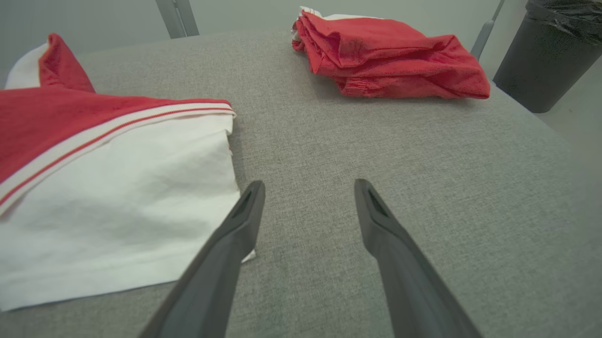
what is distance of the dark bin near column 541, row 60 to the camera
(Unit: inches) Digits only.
27.9
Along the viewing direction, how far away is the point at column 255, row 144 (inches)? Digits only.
7.0
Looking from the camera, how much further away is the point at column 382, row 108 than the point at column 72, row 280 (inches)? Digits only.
3.7
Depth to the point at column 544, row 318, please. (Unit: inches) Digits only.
4.4
